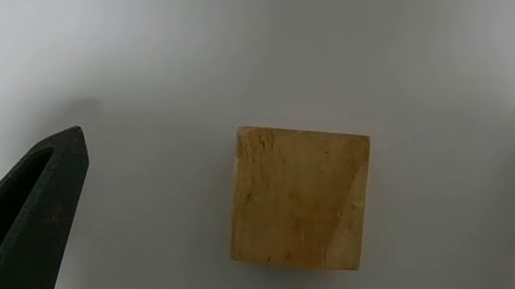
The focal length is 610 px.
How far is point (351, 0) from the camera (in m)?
0.140
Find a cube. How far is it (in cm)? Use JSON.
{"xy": [299, 198], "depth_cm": 11.6}
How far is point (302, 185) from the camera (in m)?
0.116
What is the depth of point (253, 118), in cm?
14.2
